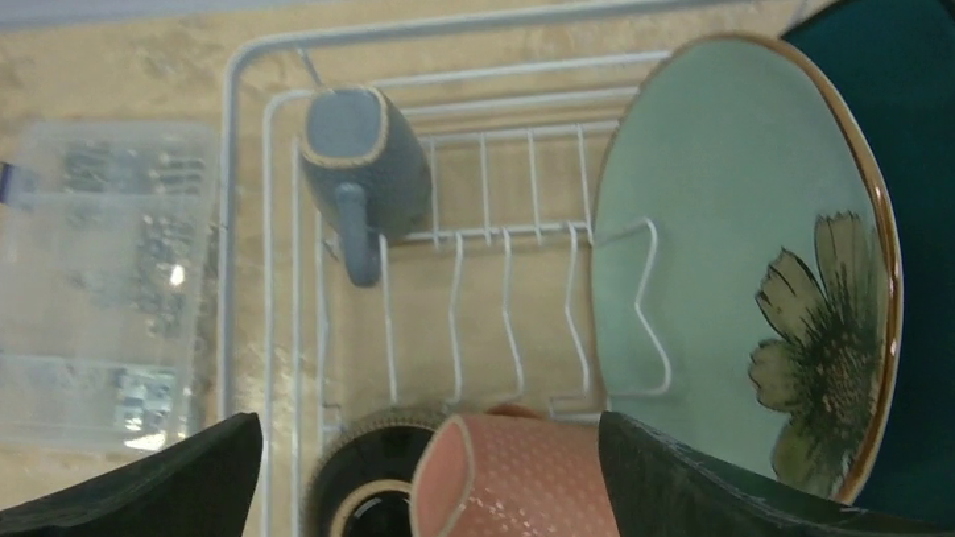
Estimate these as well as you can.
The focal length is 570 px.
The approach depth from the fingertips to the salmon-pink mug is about 9mm.
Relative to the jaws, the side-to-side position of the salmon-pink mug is 30mm right.
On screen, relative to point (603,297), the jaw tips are lower.
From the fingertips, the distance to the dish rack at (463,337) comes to 206mm.
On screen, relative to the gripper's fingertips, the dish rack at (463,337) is higher.
